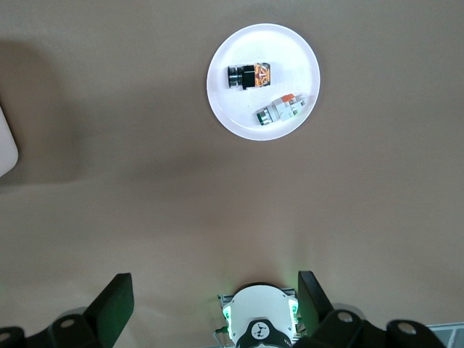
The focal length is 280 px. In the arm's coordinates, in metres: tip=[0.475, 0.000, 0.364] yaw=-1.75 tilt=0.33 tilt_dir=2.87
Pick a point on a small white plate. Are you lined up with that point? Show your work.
Small white plate: at (232, 117)
Going straight down, the gripper lands at: (231, 119)
Error right in the image ≈ 0.001 m
Error up in the image ≈ 0.004 m
Image right, in the arm's axes = (cos(yaw), sin(yaw)) = (cos(-1.75), sin(-1.75)) = (-0.178, -0.984)
Image up, in the arm's axes = (-sin(yaw), cos(yaw)) = (0.984, -0.178)
Move = error right × image right + error up × image up = 0.001 × (-0.178, -0.984) + 0.004 × (0.984, -0.178) = (0.004, -0.002) m
Target = tip + move = (0.475, 0.000) + (0.004, -0.002) = (0.479, -0.002) m
Distance to move = √(0.004² + (-0.002)²) = 0.004 m
Lined up (within 0.02 m)? 0.004 < 0.02, so yes
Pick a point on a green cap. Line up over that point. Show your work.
Green cap: at (279, 110)
Going straight down, the gripper lands at: (231, 119)
Error right in the image ≈ 0.079 m
Error up in the image ≈ 0.022 m
Image right, in the arm's axes = (cos(yaw), sin(yaw)) = (cos(-1.75), sin(-1.75)) = (-0.178, -0.984)
Image up, in the arm's axes = (-sin(yaw), cos(yaw)) = (0.984, -0.178)
Move = error right × image right + error up × image up = 0.079 × (-0.178, -0.984) + 0.022 × (0.984, -0.178) = (0.008, -0.082) m
Target = tip + move = (0.475, 0.000) + (0.008, -0.082) = (0.483, -0.082) m
Distance to move = √(0.008² + (-0.082)²) = 0.082 m
Already lined up (within 0.02 m)? 0.082 ≥ 0.02, so no
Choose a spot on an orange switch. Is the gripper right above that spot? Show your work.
Orange switch: at (248, 76)
Going straight down, the gripper lands at: (231, 119)
Error right in the image ≈ 0.028 m
Error up in the image ≈ 0.074 m
Image right, in the arm's axes = (cos(yaw), sin(yaw)) = (cos(-1.75), sin(-1.75)) = (-0.178, -0.984)
Image up, in the arm's axes = (-sin(yaw), cos(yaw)) = (0.984, -0.178)
Move = error right × image right + error up × image up = 0.028 × (-0.178, -0.984) + 0.074 × (0.984, -0.178) = (0.068, -0.041) m
Target = tip + move = (0.475, 0.000) + (0.068, -0.041) = (0.543, -0.041) m
Distance to move = √(0.068² + (-0.041)²) = 0.079 m
Lined up (within 0.02 m)? 0.079 ≥ 0.02, so no
